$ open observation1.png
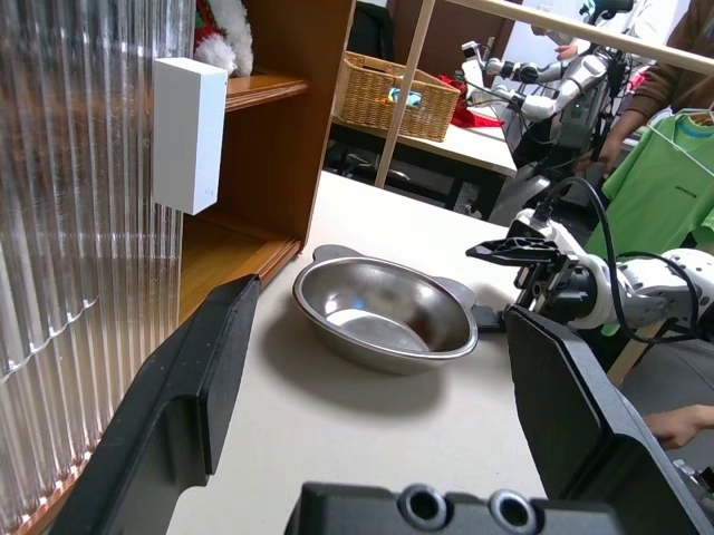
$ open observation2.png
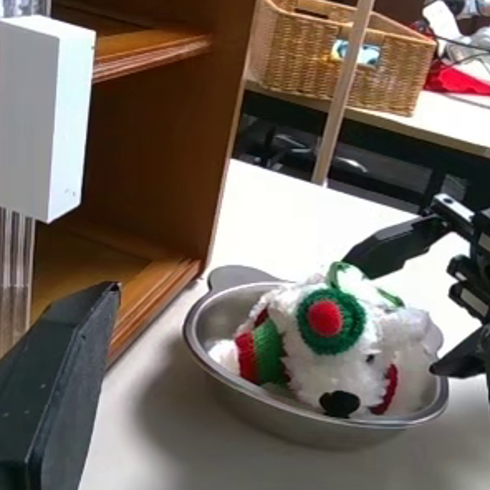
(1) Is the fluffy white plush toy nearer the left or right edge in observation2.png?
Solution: Right.
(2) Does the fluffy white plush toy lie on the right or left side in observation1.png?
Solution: Left.
